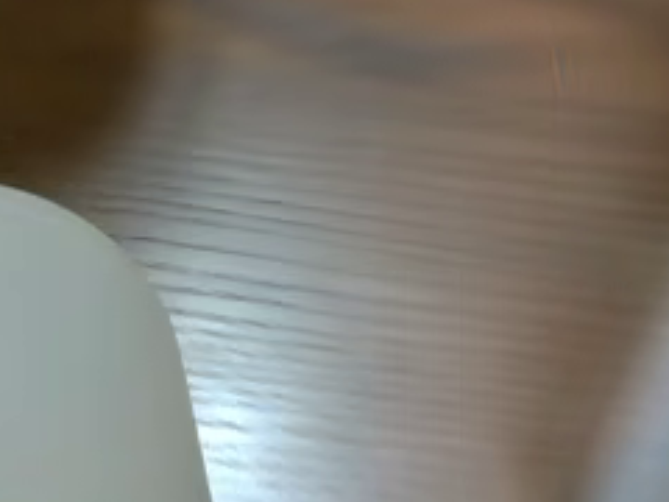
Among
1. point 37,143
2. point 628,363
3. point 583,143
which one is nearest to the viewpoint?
point 37,143

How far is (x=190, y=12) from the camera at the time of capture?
0.476 feet

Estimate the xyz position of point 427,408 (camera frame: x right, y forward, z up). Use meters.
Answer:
(0.019, 0.195, -0.033)

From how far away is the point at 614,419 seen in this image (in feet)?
0.675

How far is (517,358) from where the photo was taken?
19.3 cm

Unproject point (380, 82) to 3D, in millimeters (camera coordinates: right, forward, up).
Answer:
(7, 158, 29)

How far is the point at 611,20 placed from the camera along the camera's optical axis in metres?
0.161

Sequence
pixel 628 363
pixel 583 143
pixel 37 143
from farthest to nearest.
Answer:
pixel 628 363 → pixel 583 143 → pixel 37 143

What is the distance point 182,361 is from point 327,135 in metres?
0.054

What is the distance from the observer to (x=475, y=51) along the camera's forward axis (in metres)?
0.158

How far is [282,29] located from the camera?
0.150 metres

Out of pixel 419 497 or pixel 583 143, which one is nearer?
pixel 583 143

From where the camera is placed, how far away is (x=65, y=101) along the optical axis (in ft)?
0.486

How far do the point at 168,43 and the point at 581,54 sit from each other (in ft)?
0.232

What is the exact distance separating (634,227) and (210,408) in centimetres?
9.0

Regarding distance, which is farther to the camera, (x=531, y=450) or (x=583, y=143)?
(x=531, y=450)

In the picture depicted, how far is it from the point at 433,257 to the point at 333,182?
0.026 m

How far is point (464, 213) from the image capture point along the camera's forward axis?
6.83 inches

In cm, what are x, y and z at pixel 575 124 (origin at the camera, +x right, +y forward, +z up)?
(4.2, 16.9, 2.3)

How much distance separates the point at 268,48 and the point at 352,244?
4.1cm

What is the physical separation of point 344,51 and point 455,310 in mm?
59

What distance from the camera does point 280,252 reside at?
6.69 inches

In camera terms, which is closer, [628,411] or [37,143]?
[37,143]
